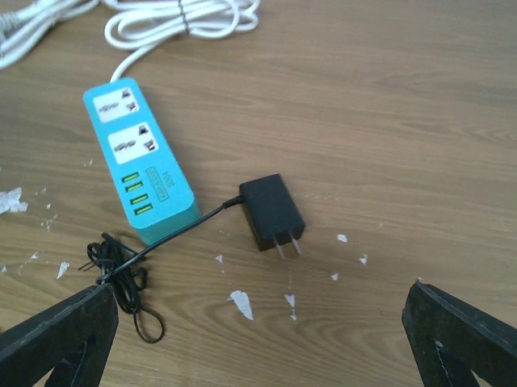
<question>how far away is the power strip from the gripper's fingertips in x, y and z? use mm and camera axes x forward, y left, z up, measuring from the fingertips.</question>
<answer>(132, 73, 28)</answer>
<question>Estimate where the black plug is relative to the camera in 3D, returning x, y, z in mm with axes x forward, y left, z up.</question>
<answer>(225, -11, -19)</answer>
